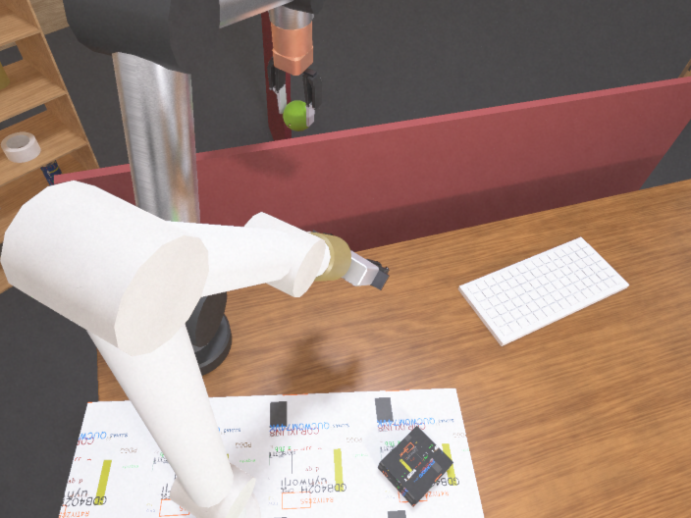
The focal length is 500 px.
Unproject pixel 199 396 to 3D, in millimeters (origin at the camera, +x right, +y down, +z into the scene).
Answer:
(-100, 94, 338)

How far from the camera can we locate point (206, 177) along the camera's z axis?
89.3 cm

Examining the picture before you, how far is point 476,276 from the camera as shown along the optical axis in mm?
948

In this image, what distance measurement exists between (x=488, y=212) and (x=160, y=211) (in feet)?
2.97

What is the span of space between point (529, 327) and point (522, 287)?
3.27 inches

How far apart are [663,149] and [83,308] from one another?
1479 millimetres

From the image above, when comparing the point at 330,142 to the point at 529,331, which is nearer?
the point at 529,331

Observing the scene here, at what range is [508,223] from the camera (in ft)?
3.41

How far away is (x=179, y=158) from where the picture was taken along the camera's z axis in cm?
54.7

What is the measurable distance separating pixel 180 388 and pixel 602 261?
898mm

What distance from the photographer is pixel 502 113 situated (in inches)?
39.81

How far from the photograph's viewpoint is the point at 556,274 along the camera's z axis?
942 mm

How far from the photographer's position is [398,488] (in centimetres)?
69.3

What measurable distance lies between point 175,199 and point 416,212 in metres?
0.70

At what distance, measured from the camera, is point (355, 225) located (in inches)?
44.78

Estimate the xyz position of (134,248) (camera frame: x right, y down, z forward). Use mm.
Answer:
(-88, -4, 207)

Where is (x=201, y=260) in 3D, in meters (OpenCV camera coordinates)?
(-0.071, 0.001, 0.244)

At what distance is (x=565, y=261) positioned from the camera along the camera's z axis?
0.96m

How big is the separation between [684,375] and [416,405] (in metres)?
0.47
